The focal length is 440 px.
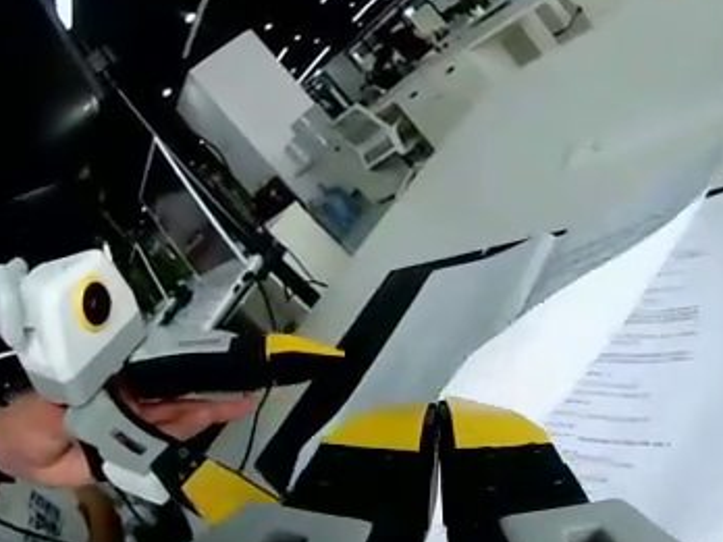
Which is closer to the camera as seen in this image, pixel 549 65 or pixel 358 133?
pixel 549 65

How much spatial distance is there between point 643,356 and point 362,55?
5547mm

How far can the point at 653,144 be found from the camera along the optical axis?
341 millimetres

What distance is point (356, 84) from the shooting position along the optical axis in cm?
513.1

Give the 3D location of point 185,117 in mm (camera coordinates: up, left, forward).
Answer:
(1746, 2159, 4731)

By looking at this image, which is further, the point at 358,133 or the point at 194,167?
the point at 358,133

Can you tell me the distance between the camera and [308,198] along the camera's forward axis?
442.4cm

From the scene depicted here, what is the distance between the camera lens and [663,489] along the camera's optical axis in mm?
143

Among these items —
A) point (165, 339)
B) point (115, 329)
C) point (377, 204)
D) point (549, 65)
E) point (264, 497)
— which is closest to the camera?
point (264, 497)

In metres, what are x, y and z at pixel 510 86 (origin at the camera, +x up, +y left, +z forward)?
(0.435, -0.345, 0.925)

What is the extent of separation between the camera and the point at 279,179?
14.674 feet

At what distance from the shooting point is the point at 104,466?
17.2 cm

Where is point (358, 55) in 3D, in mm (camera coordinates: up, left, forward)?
(2689, 101, 5032)

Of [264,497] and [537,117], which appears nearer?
[264,497]

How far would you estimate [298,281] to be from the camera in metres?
0.860

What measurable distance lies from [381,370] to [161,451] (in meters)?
0.278

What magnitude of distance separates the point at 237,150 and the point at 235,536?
4.891 m

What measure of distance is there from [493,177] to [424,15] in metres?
5.140

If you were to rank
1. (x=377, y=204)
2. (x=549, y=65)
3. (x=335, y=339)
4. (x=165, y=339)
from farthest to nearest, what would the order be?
(x=377, y=204), (x=549, y=65), (x=335, y=339), (x=165, y=339)

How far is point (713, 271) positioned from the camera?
0.198 m

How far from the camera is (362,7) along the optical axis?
5109 millimetres

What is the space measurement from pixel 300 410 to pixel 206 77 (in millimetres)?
4689

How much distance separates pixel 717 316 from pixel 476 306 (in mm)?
220
